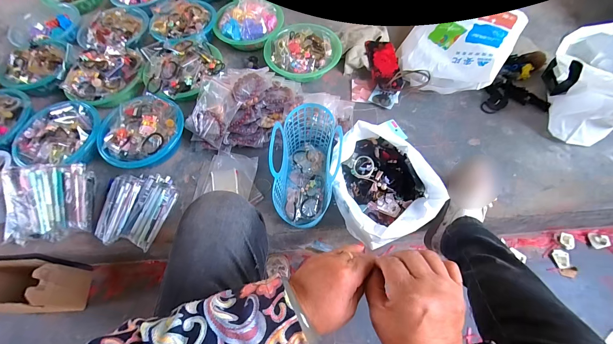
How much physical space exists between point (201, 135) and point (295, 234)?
0.37m

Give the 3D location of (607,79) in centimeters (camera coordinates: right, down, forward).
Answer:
(69.0, -21.2, 63.8)

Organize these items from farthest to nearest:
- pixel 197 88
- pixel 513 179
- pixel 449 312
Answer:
pixel 197 88 > pixel 513 179 > pixel 449 312

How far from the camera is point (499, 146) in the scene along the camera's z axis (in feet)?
2.51

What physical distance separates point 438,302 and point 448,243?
1.225 ft

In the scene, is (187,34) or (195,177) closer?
(195,177)

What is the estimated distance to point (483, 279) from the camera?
45.5cm

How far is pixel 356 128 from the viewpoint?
25.12 inches

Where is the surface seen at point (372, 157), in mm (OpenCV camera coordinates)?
(162, -34, 683)

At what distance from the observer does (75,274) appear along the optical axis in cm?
79.0

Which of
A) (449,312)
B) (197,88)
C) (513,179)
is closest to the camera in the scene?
(449,312)

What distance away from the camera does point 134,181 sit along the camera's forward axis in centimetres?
71.3

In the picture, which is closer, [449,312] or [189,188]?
[449,312]

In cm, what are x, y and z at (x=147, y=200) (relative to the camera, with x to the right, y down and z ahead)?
(-39.1, 7.1, 68.5)

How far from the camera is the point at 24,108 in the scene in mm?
796

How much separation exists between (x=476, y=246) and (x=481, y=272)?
63 millimetres

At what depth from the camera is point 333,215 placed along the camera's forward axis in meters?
0.69

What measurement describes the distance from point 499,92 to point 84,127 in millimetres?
1203

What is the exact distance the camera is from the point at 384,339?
263mm

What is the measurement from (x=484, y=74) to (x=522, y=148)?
23.1cm

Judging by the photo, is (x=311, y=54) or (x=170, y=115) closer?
(x=170, y=115)

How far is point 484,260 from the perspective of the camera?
0.48m

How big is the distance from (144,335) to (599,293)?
108.3 cm
